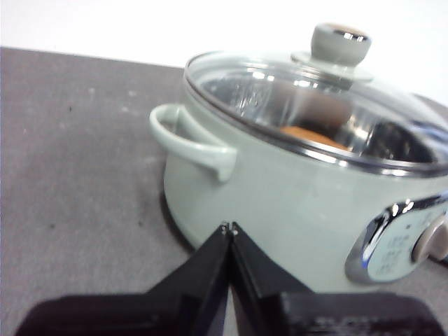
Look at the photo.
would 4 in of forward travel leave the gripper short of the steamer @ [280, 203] nope
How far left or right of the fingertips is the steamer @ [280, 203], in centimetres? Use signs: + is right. +3.2
